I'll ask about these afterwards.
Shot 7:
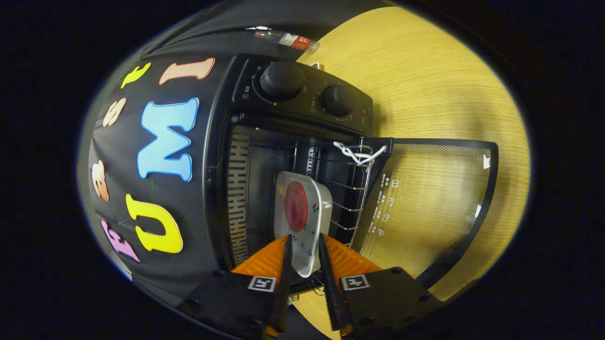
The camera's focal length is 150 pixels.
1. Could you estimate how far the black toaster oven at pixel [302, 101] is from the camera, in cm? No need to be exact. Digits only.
12
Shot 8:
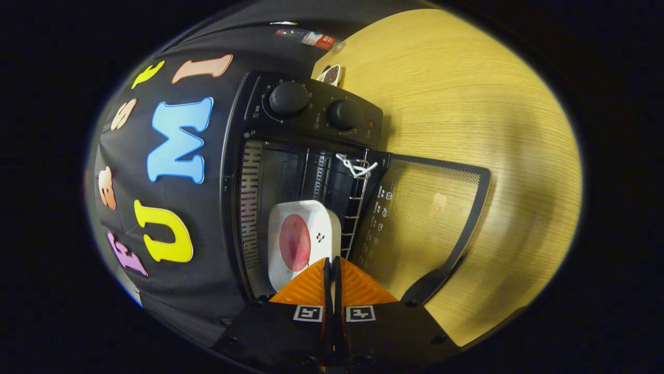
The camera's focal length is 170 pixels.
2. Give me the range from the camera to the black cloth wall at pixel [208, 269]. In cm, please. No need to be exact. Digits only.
55
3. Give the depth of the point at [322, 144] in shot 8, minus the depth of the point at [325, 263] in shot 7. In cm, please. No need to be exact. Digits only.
8
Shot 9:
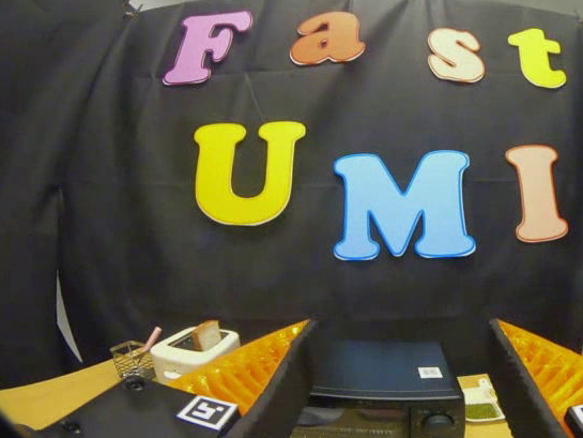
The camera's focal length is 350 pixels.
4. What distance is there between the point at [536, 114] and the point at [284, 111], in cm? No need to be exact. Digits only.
78
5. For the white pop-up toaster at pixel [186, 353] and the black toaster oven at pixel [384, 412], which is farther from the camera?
white pop-up toaster
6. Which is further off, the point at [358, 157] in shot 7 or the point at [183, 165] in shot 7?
point at [183, 165] in shot 7
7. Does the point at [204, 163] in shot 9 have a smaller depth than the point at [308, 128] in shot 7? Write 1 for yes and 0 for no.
0
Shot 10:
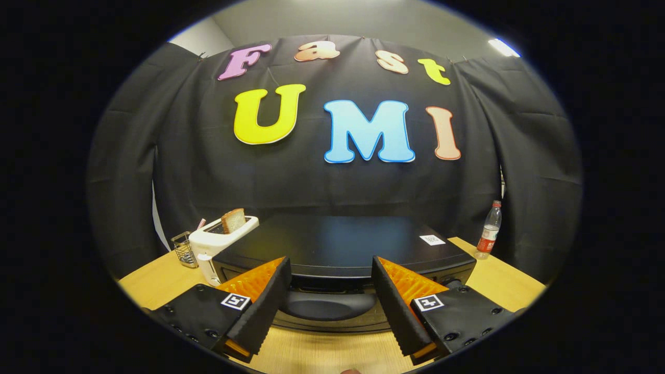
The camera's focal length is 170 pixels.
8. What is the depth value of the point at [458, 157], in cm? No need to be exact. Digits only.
67
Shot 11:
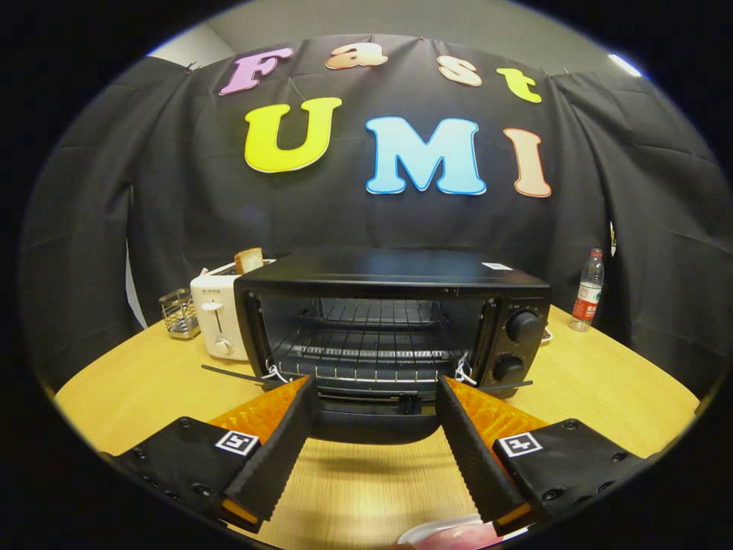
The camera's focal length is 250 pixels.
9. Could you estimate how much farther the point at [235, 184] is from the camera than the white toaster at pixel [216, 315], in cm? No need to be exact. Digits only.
37
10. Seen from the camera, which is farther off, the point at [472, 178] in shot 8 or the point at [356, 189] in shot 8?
point at [356, 189] in shot 8
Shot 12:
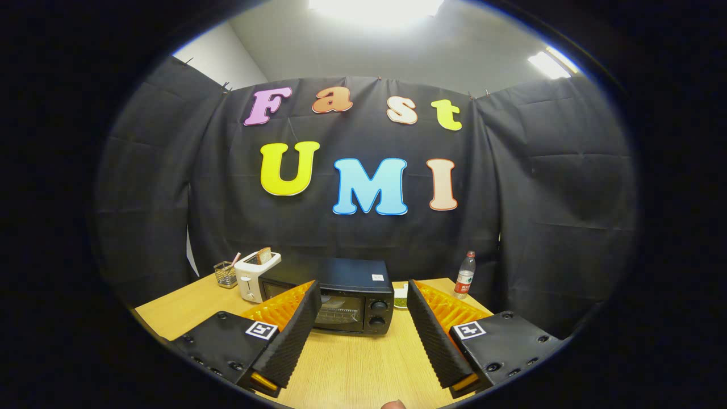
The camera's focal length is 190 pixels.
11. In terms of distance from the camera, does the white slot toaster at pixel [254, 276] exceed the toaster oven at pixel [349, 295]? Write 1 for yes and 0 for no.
1
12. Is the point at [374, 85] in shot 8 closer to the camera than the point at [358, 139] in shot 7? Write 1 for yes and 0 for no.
0
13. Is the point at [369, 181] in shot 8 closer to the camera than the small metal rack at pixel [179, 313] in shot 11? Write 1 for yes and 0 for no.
1
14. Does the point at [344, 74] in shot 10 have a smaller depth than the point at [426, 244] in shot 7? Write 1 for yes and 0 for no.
0
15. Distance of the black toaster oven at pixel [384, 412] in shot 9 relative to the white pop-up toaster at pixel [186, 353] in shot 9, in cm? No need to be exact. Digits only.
38
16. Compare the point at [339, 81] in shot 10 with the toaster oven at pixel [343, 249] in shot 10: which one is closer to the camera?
toaster oven at pixel [343, 249] in shot 10
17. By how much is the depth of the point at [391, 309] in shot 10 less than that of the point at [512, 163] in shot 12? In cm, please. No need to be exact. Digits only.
72
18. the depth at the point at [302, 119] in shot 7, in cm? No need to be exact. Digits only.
12
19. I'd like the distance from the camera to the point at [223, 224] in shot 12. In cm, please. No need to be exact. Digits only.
87
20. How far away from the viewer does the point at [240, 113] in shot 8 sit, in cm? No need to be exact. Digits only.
11
